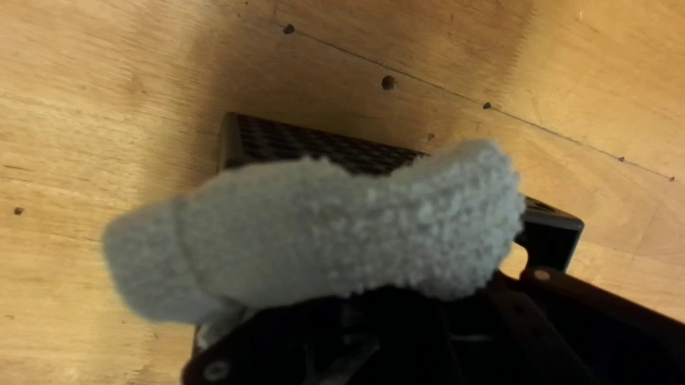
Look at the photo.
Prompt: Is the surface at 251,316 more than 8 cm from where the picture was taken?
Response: Yes.

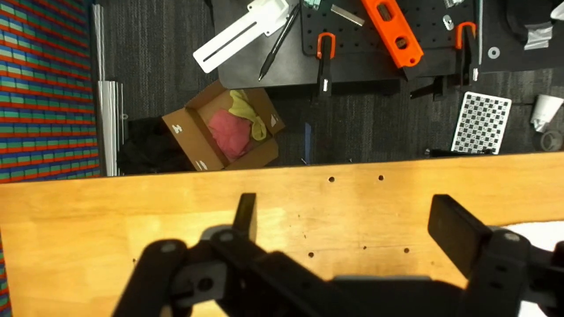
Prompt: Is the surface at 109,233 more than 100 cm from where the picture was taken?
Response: No.

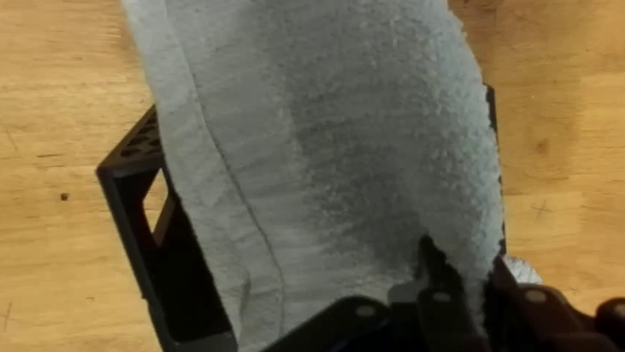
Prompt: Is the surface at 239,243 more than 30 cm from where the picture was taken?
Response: No.

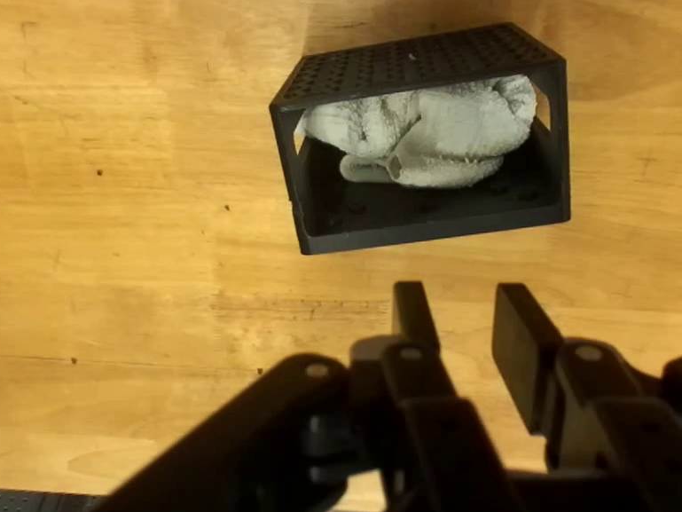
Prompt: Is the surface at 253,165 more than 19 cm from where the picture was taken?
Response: Yes.

